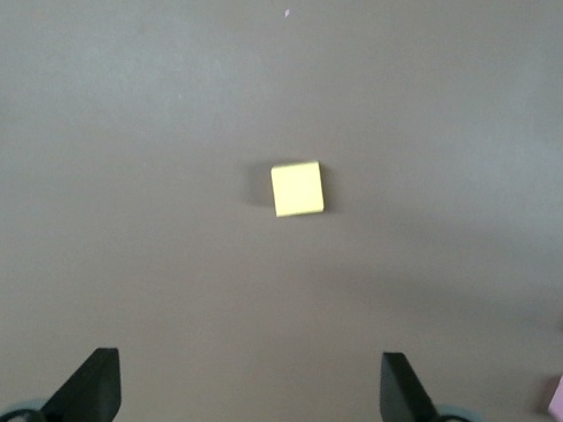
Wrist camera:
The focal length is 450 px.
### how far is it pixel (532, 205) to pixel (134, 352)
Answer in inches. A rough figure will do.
24 in.

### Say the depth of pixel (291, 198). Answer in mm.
561 mm.

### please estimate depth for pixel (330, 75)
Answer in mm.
597 mm.

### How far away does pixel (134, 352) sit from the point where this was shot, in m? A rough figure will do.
0.67 m.

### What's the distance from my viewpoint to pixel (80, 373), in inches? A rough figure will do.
5 in.

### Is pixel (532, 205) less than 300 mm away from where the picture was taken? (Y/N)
N.

